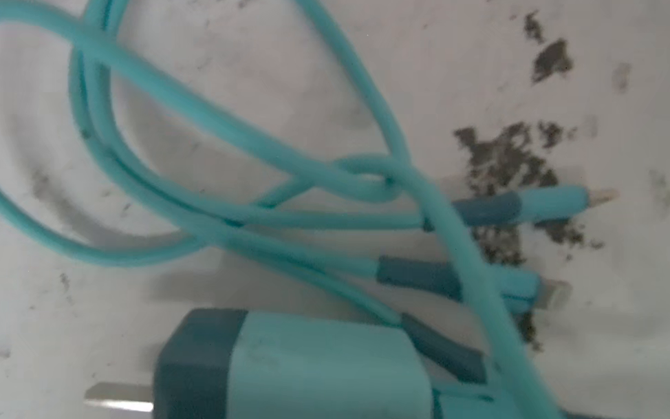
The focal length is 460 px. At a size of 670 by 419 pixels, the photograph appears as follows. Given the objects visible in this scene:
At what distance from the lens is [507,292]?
10.1 cm

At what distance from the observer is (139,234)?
10.1cm

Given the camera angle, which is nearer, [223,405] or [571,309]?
[223,405]

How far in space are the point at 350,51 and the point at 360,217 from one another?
0.04 metres

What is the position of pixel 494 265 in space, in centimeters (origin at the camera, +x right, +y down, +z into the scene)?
(3.4, 1.2, 10.6)

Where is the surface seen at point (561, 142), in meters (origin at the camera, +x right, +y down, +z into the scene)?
(0.049, -0.013, 0.109)

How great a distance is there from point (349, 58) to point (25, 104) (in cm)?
7.6

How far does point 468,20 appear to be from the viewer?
110mm

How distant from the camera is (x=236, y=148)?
0.342 ft

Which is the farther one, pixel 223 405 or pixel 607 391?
pixel 607 391

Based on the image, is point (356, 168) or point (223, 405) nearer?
point (223, 405)

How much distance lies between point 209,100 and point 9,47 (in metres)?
0.05

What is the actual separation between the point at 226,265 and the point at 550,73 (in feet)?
0.27

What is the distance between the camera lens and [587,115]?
11.0 cm

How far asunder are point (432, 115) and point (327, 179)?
28mm

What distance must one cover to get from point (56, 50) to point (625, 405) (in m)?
0.15

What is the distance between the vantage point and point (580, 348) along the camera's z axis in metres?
0.11

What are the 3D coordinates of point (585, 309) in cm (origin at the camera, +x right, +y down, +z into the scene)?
(5.3, 2.1, 10.7)

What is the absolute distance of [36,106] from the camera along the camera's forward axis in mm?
102

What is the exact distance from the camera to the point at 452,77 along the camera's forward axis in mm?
109

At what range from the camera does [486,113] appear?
109 millimetres
